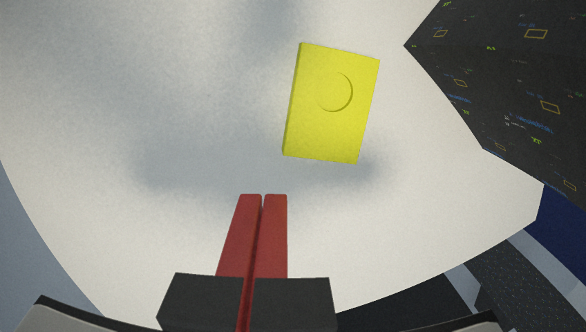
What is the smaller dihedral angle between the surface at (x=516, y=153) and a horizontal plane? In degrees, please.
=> 90 deg
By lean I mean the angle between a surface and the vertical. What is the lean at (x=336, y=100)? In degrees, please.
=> 90 deg
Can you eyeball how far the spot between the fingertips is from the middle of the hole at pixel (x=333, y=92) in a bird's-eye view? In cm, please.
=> 6.3 centimeters
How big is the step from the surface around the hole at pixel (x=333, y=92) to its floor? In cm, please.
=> 0.4 centimeters
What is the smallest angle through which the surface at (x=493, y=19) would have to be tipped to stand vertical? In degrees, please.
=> 0 deg
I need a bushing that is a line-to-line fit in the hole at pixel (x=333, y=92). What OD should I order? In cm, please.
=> 2.2 centimeters
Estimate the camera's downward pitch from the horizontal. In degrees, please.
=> 67 deg
